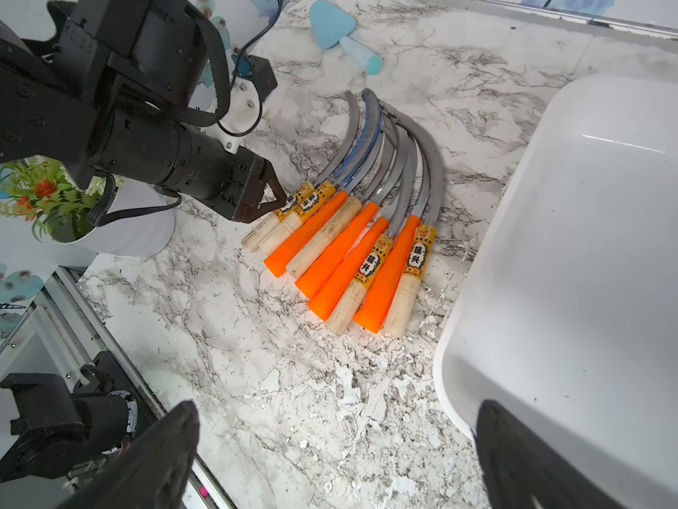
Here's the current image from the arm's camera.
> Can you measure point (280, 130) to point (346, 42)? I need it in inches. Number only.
6.8
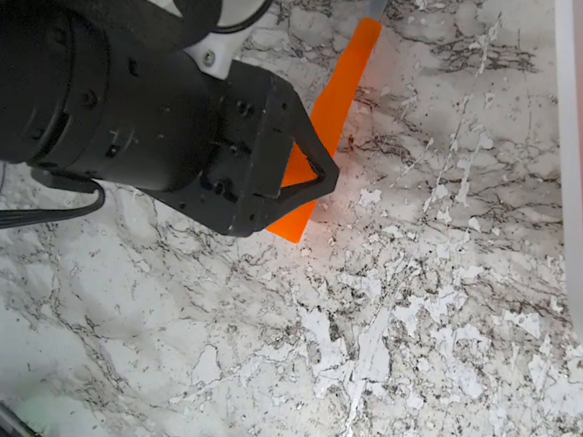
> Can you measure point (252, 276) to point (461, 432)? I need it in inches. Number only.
6.9
